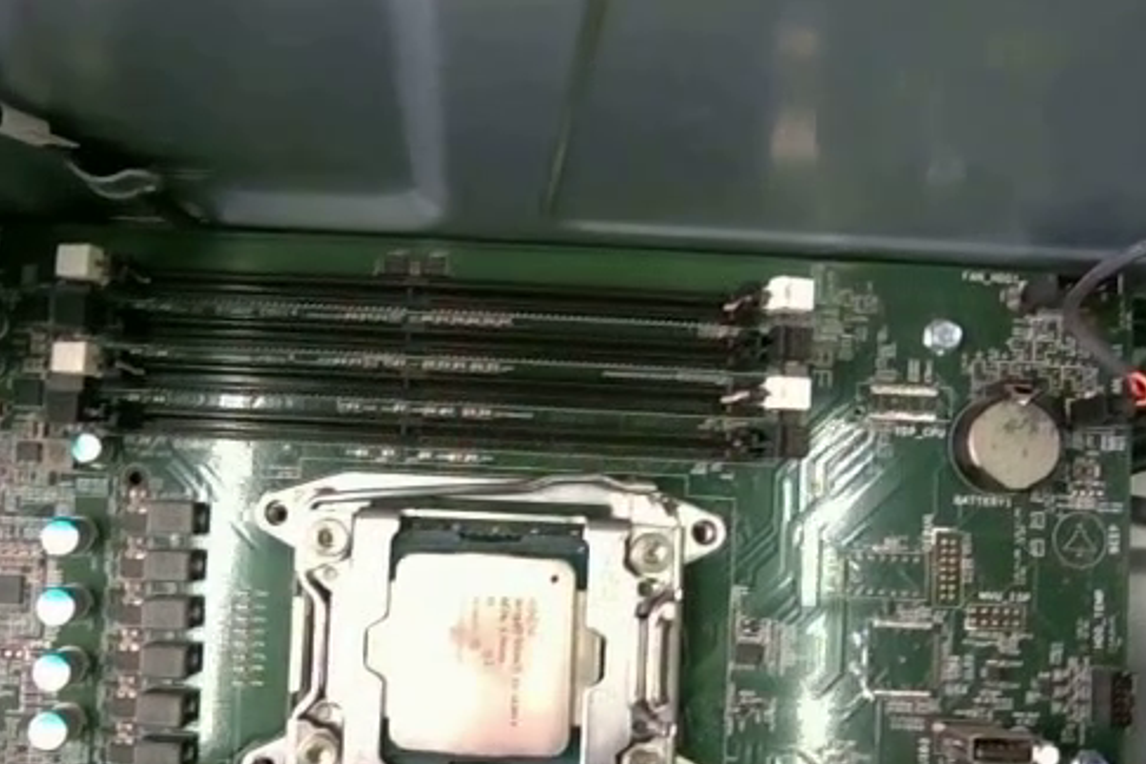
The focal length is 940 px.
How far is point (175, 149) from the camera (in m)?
0.180
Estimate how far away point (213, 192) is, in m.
0.201
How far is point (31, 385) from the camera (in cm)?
20.7
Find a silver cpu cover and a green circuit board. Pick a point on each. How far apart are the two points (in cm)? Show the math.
Silver cpu cover: pixel (505, 649), depth ≈ 19.7 cm
Green circuit board: pixel (887, 602), depth ≈ 20.6 cm
Offset in the image plane ≈ 8.5 cm
Depth offset = 20.6 - 19.7 = 0.9 cm
Distance = √(offset in the image plane² + depth offset²) = √(8.5² + 0.9²) = 8.5 cm
